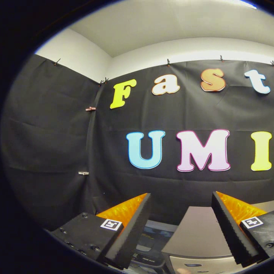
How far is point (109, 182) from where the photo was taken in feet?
3.42

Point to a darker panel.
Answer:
[152, 239]

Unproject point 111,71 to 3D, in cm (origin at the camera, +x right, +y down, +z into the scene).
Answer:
(-50.9, -114.5, 170.1)

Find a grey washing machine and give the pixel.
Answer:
[198, 238]

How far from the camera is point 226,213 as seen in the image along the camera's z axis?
0.212ft

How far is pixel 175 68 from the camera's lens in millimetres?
932

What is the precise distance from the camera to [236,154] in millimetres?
563

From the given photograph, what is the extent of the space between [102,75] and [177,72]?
4.289ft

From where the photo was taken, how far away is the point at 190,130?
2.480 ft

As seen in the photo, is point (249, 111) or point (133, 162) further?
point (133, 162)

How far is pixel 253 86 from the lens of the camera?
1.791ft

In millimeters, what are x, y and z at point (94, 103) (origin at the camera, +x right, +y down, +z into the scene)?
(-516, -427, 1352)

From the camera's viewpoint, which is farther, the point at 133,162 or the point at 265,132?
the point at 133,162

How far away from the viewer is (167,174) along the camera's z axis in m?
0.78

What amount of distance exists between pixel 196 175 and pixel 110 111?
0.98 m

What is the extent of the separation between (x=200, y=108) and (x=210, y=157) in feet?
1.28

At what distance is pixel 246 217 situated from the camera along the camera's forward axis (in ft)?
0.16

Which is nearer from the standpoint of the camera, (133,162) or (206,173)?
(206,173)

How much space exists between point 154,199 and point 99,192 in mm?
606
